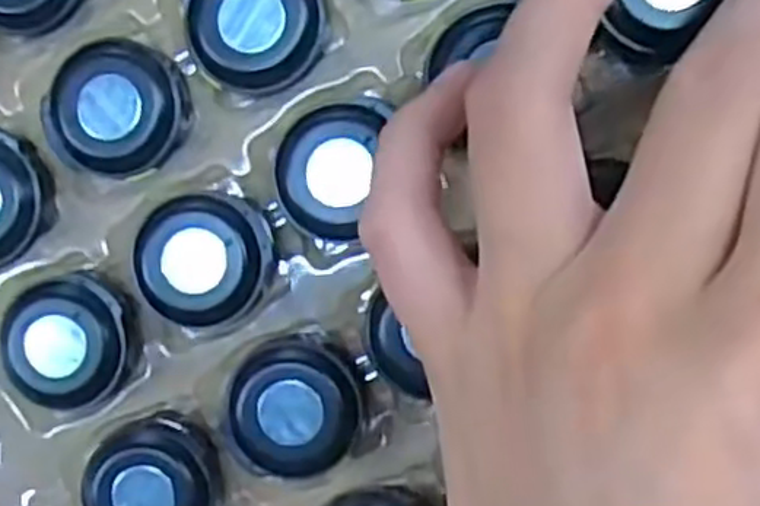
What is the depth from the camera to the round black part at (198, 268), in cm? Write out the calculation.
Edge pixels: (198, 194), (198, 326)
Actual span across the line of sight ~ 2.8 cm
Apparent span = 326 - 194 = 132 px
Focal length ~ 950 px
Depth = focal length * actual span / apparent span = 950 * 2.8 / 132 = 20.2 cm
